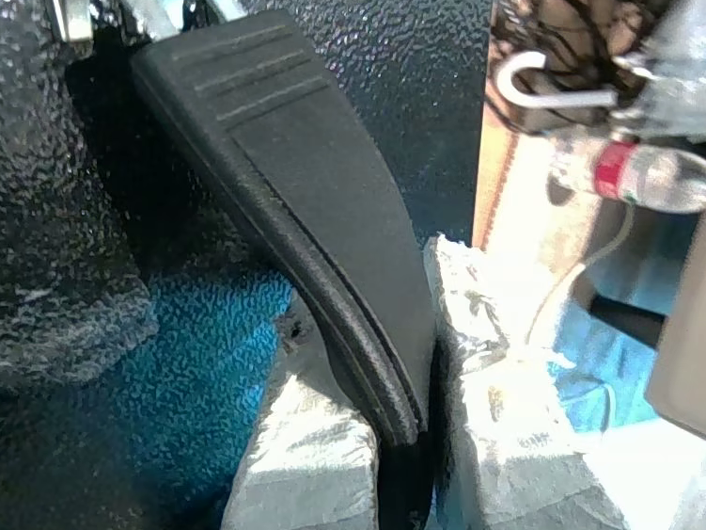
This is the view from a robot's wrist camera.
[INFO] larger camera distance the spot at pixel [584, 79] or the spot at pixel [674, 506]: the spot at pixel [674, 506]
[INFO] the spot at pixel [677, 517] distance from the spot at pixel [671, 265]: 84.2 cm
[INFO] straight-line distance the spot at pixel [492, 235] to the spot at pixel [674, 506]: 116.8 cm
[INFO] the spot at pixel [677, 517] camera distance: 150.8 cm
